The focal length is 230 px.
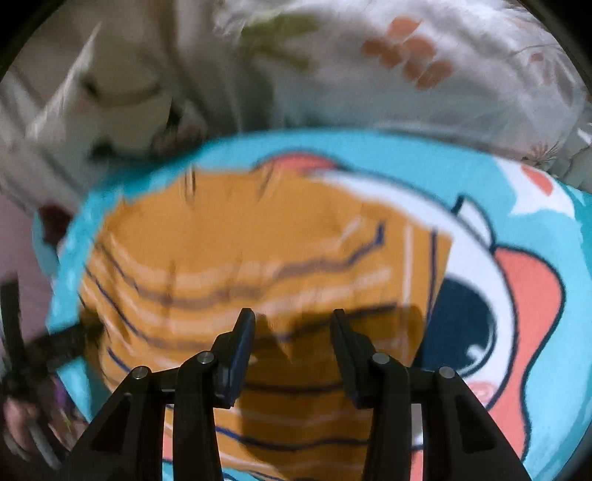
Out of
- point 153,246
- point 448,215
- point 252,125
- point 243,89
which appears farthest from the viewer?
point 252,125

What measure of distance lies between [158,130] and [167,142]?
33mm

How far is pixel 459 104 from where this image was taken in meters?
0.144

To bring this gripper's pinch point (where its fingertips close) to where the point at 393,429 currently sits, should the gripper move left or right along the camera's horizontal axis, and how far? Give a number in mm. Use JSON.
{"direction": "right", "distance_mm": 27}

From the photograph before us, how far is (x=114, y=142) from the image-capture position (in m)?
0.245

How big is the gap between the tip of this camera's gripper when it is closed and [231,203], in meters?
0.149

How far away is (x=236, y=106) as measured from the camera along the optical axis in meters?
0.295

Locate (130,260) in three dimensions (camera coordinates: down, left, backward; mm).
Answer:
(8, 197, -224)

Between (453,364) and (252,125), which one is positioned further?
(252,125)

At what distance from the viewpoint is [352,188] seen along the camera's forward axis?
0.702ft

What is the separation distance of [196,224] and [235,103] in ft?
0.713

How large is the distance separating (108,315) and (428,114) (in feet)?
1.391

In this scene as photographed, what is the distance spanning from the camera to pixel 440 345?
5.53 inches

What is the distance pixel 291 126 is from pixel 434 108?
19.5cm

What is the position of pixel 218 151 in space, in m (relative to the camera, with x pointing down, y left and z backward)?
(-0.149, 0.107, -0.295)

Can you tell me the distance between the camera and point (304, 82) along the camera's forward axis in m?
0.195

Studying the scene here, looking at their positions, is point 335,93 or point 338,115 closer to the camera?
point 335,93

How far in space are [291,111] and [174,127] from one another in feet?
0.604

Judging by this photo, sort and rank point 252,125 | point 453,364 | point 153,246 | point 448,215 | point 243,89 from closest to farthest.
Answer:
point 453,364 < point 448,215 < point 153,246 < point 243,89 < point 252,125

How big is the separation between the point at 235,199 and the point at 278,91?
5.64 inches

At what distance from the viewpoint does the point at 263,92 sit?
26.8cm

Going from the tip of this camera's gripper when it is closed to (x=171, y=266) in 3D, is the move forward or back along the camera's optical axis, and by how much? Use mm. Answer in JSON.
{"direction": "forward", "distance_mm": 68}

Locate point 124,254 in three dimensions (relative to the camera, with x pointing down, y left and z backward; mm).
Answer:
(0, 215, -233)

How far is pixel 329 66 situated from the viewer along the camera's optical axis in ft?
0.539

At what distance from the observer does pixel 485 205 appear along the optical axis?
0.555 ft

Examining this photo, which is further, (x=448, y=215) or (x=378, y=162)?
(x=378, y=162)

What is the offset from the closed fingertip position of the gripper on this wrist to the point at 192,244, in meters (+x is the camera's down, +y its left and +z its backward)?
(-0.046, 0.097, -0.075)
